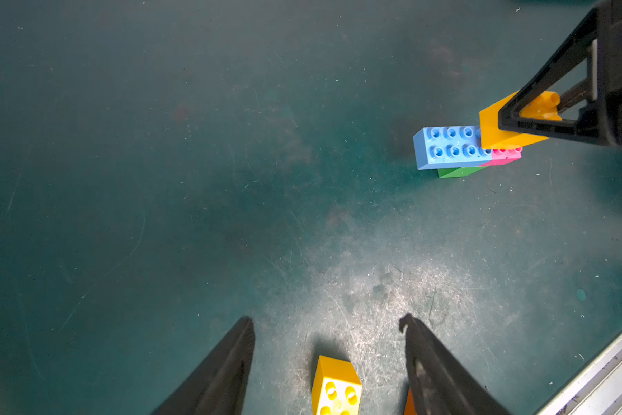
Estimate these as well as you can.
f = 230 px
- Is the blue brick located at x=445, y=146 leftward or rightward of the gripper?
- It's right for the blue brick located at x=445, y=146.
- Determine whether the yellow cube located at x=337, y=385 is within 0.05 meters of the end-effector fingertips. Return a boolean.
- false
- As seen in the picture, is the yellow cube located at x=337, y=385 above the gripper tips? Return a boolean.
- False.
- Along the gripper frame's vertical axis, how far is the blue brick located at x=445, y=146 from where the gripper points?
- Shift 3.8 centimeters up.
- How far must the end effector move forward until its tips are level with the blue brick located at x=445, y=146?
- Looks like 13.9 centimeters.
